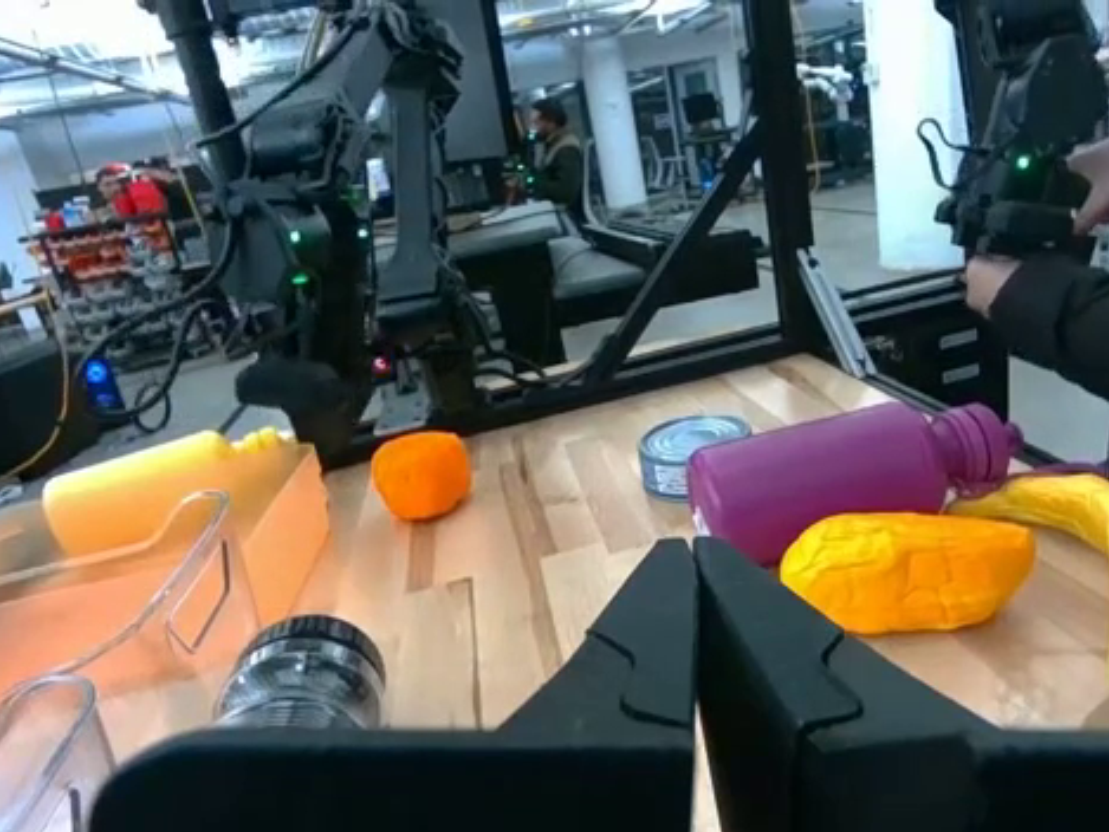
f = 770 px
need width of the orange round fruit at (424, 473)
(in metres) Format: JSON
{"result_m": 0.071}
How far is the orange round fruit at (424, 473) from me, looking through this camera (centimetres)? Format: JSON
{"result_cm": 56.8}
